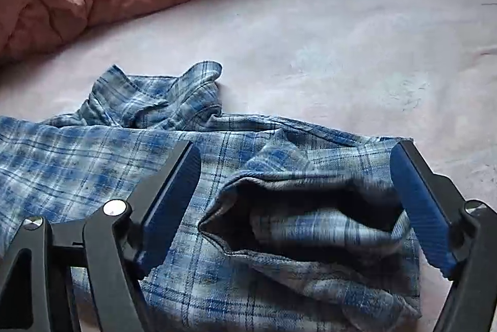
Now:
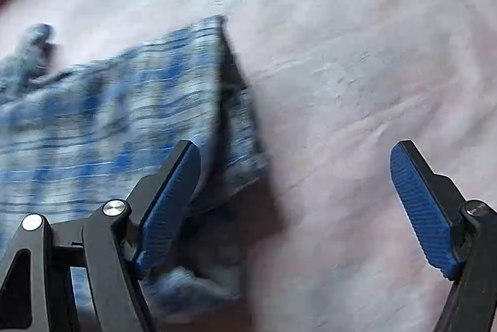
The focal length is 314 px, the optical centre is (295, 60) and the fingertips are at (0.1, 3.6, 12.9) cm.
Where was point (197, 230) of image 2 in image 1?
[394, 269]
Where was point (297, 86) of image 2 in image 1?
[463, 179]
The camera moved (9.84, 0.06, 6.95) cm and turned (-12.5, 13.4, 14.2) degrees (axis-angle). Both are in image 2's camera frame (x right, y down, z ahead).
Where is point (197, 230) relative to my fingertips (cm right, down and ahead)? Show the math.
Match in image 1: (394, 269)
Lens distortion: too large to triangulate
Depth ≈ 14.0 cm
Right of the camera ≈ -5.1 cm
Down from the camera ≈ 8.8 cm
Offset = (right, down, depth) - fingertips = (-5.1, 8.8, 14.0) - (0.1, 3.6, 12.9) = (-5.2, 5.2, 1.1) cm
Between the fingers? no
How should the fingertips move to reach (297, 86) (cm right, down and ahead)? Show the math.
Match in image 1: (463, 179)
Lens distortion: too large to triangulate
Depth ≈ 20.0 cm
Right of the camera = (x - centre x) * depth / focal length = (297 - 295) * 20.0 / 314 = 0.1 cm
Down from the camera = (y - centre y) * depth / focal length = (86 - 60) * 20.0 / 314 = 1.7 cm
Offset = (right, down, depth) - fingertips = (0.1, 1.7, 20.0) - (0.1, 3.6, 12.9) = (0.0, -1.9, 7.1) cm
Between the fingers? no
